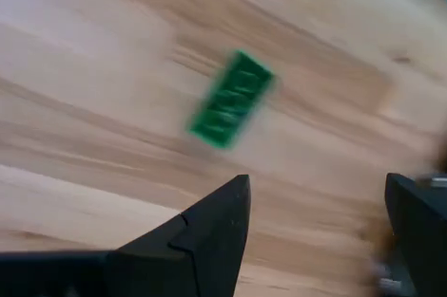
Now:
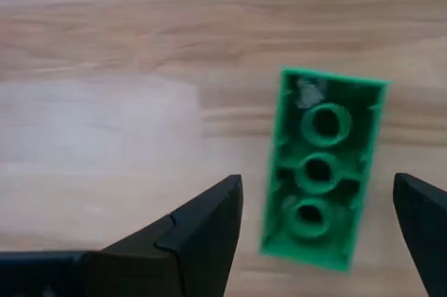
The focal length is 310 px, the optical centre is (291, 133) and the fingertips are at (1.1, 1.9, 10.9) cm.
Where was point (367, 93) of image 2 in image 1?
[268, 75]
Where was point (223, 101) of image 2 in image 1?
[190, 45]
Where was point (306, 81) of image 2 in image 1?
[243, 58]
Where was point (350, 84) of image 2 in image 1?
[262, 68]
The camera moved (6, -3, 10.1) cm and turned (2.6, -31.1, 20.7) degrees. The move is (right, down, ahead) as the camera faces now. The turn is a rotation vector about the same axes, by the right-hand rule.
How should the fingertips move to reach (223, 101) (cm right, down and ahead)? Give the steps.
Match in image 1: (190, 45)
Lens distortion: small
With the camera's turn undone = (190, 45) rotated by (-2.6, 31.1, -20.7) degrees = (338, 73)
Shift in x = 338 - 223 = 115 px
Pixels from centre = 338 - 291 = 47 px
Depth = (focal length × move right - pixels from centre × move ahead) / shift = (310 × 6 - 47 × 10.1) / 115 = (1860 - 474.7) / 115 = 1385.3 / 115 = 12.0 cm
Right of the camera = (x - centre x) × depth / focal length = (223 - 291) × 12.0 / 310 = -2.6 cm
Down from the camera = (y - centre y) × depth / focal length = (101 - 133) × 12.0 / 310 = -1.2 cm
Offset = (right, down, depth) - fingertips = (-2.6, -1.2, 12.0) - (1.1, 1.9, 10.9) = (-3.7, -3.1, 1.1) cm
Between the fingers? no
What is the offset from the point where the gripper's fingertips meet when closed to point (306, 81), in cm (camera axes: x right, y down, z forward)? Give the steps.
Match in image 1: (243, 58)
Lens distortion: small
With the camera's turn undone = (243, 58) rotated by (-2.6, 31.1, -20.7) degrees = (391, 61)
Shift in x = 391 - 306 = 85 px
Pixels from centre = 391 - 291 = 100 px
Depth = (focal length × move right - pixels from centre × move ahead) / shift = (310 × 6 - 100 × 10.1) / 85 = (1860 - 1010) / 85 = 850 / 85 = 10.0 cm
Right of the camera = (x - centre x) × depth / focal length = (306 - 291) × 10.0 / 310 = 0.5 cm
Down from the camera = (y - centre y) × depth / focal length = (81 - 133) × 10.0 / 310 = -1.7 cm
Offset = (right, down, depth) - fingertips = (0.5, -1.7, 10.0) - (1.1, 1.9, 10.9) = (-0.6, -3.6, -0.9) cm
Between the fingers? no
